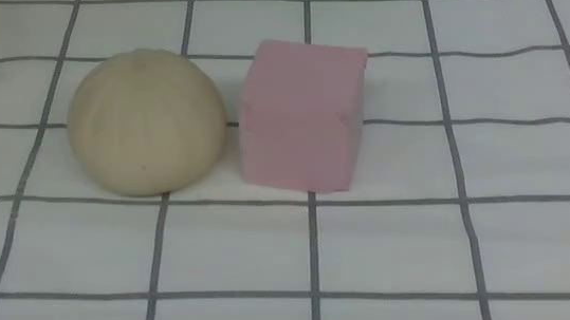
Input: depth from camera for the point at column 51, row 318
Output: 0.287 m.
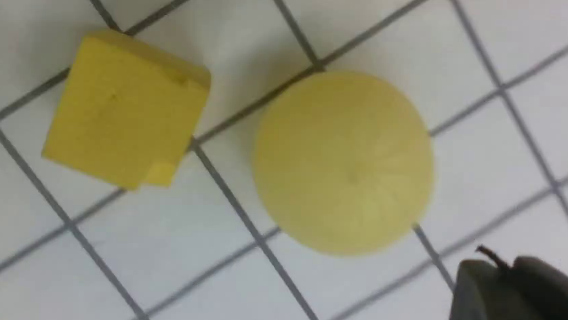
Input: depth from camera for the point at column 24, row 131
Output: 0.191 m.
